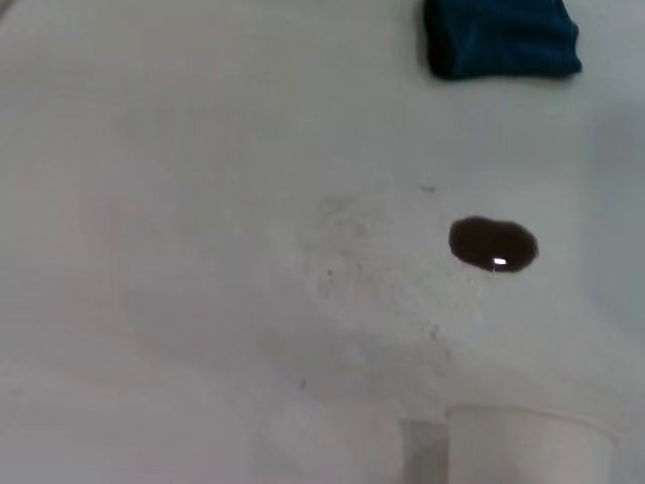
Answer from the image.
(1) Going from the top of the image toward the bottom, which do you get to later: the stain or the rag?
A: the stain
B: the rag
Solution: A
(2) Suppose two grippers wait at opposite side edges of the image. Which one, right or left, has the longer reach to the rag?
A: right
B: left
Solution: B
